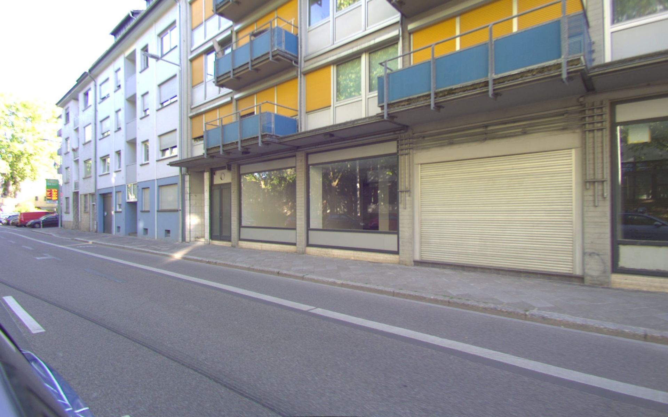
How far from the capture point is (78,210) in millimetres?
32840

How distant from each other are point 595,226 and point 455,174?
288 centimetres

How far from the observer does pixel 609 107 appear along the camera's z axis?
6335 millimetres

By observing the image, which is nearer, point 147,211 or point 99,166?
point 147,211

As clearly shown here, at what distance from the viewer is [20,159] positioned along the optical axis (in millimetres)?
71224

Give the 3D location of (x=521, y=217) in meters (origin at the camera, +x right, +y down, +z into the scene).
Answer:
(4.11, 0.20, 7.40)

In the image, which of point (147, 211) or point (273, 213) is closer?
point (273, 213)

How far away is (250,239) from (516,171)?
32.0 ft

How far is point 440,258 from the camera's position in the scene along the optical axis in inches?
337

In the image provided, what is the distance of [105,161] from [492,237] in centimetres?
2897

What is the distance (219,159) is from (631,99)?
41.0ft

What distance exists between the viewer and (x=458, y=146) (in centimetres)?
823

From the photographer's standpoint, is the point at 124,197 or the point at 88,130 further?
the point at 88,130

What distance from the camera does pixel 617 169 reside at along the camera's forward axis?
6.32m

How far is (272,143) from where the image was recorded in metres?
11.0

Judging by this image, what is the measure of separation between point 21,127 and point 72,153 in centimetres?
5927

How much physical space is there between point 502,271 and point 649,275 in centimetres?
236

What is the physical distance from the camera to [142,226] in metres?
21.1

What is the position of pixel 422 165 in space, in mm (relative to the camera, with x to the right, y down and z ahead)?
(2400, -1031, 8894)

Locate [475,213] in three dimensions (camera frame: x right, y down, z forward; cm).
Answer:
(338, 13, 803)

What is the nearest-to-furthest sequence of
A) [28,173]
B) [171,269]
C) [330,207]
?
[171,269], [330,207], [28,173]

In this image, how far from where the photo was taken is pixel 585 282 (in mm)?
6579

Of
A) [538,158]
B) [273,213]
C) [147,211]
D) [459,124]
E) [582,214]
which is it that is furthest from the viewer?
[147,211]
